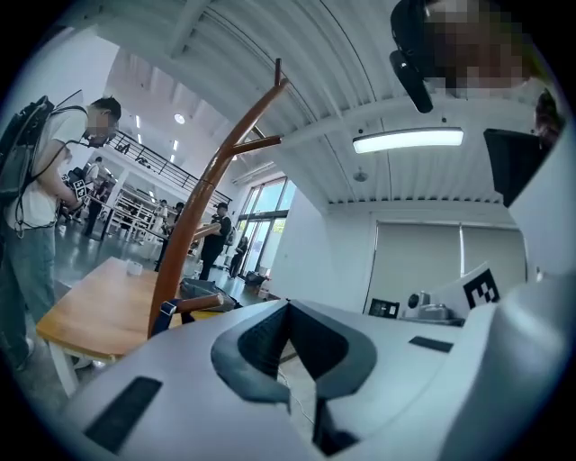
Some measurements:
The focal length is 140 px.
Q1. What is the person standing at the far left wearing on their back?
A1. A backpack

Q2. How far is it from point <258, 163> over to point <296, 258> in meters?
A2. 4.82 metres

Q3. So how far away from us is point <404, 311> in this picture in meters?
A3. 1.79 metres

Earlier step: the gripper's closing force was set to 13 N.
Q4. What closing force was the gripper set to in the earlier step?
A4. 13 N

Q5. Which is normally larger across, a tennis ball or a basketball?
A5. A basketball

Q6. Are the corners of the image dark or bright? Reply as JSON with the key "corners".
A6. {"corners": "dark"}

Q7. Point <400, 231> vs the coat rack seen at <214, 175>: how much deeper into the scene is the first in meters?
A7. 2.07 metres

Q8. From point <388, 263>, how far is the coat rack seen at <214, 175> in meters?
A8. 2.98 metres

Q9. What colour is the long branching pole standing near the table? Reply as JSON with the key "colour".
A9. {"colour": "brown"}

